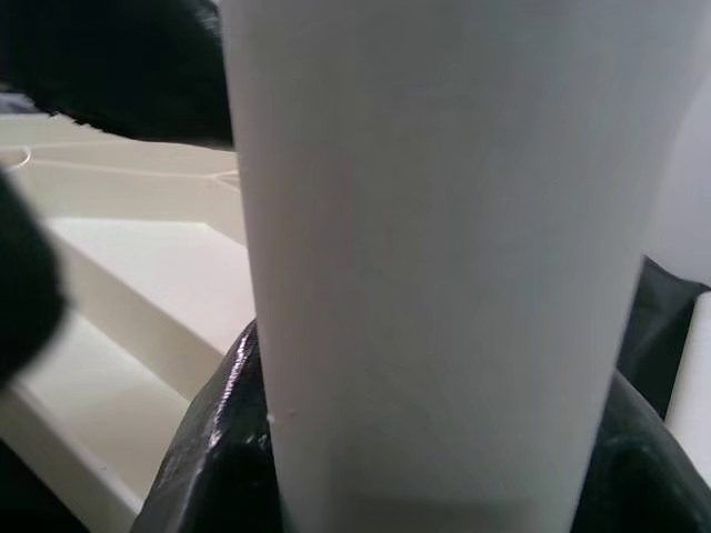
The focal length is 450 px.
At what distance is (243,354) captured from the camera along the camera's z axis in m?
0.07

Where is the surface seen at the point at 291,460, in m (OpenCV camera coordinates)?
(-0.008, 0.025, 0.057)

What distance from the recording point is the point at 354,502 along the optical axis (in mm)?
55

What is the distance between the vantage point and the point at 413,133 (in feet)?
0.15

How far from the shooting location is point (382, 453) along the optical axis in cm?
5.4

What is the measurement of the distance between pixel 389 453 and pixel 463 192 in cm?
3.2

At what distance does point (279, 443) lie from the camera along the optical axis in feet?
0.19

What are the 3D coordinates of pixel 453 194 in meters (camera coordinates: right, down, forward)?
(0.011, -0.007, 0.049)

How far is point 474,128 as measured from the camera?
0.05 m

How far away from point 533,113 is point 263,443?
0.165ft

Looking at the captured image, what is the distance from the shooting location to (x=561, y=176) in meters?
0.05

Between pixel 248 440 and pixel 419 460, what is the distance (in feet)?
0.07

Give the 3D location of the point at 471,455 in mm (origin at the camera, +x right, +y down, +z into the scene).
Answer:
(14, 24, 54)

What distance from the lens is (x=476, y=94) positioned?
1.77 inches

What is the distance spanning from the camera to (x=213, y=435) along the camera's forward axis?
2.25 inches
